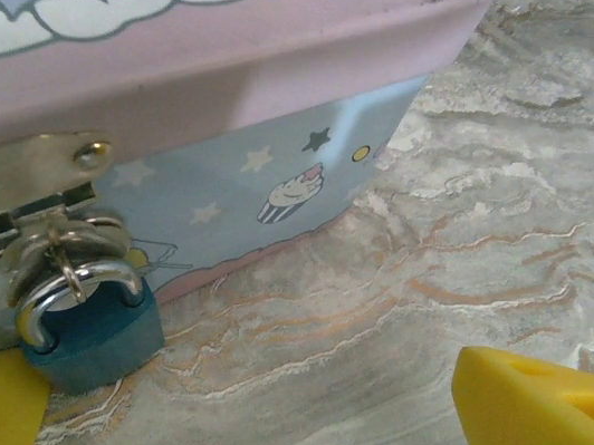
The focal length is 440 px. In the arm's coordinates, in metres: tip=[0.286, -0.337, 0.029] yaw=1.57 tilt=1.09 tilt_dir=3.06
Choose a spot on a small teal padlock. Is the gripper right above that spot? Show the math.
Small teal padlock: pixel (95, 335)
Going straight down, the gripper lands at: (242, 386)
Error right in the image ~ -0.031 m
Error up in the image ~ 0.002 m
Image right, in the arm's axes = (cos(yaw), sin(yaw)) = (cos(1.57), sin(1.57)) = (0.001, 1.000)
Image up, in the arm's axes = (-sin(yaw), cos(yaw)) = (-1.000, 0.001)
Move = error right * image right + error up * image up = -0.031 * (0.001, 1.000) + 0.002 * (-1.000, 0.001) = (-0.002, -0.031) m
New position = tip + move = (0.286, -0.337) + (-0.002, -0.031) = (0.284, -0.368) m
Distance to move = sqrt((-0.002)**2 + (-0.031)**2) = 0.031 m
Lined up (within 0.02 m)? 0.031 >= 0.02, so no
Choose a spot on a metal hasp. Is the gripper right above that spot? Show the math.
Metal hasp: pixel (17, 179)
Going straight down, the gripper lands at: (242, 386)
Error right in the image ~ -0.036 m
Error up in the image ~ 0.007 m
Image right, in the arm's axes = (cos(yaw), sin(yaw)) = (cos(1.57), sin(1.57)) = (0.001, 1.000)
Image up, in the arm's axes = (-sin(yaw), cos(yaw)) = (-1.000, 0.001)
Move = error right * image right + error up * image up = -0.036 * (0.001, 1.000) + 0.007 * (-1.000, 0.001) = (-0.007, -0.036) m
New position = tip + move = (0.286, -0.337) + (-0.007, -0.036) = (0.279, -0.373) m
Distance to move = sqrt((-0.007)**2 + (-0.036)**2) = 0.037 m
Lined up (within 0.02 m)? 0.037 >= 0.02, so no
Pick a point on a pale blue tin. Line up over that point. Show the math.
Pale blue tin: pixel (250, 163)
Going straight down, the gripper lands at: (242, 386)
Error right in the image ~ -0.005 m
Error up in the image ~ 0.027 m
Image right, in the arm's axes = (cos(yaw), sin(yaw)) = (cos(1.57), sin(1.57)) = (0.001, 1.000)
Image up, in the arm's axes = (-sin(yaw), cos(yaw)) = (-1.000, 0.001)
Move = error right * image right + error up * image up = -0.005 * (0.001, 1.000) + 0.027 * (-1.000, 0.001) = (-0.027, -0.005) m
New position = tip + move = (0.286, -0.337) + (-0.027, -0.005) = (0.259, -0.342) m
Distance to move = sqrt((-0.027)**2 + (-0.005)**2) = 0.027 m
Lined up already (within 0.02 m)? 0.027 >= 0.02, so no
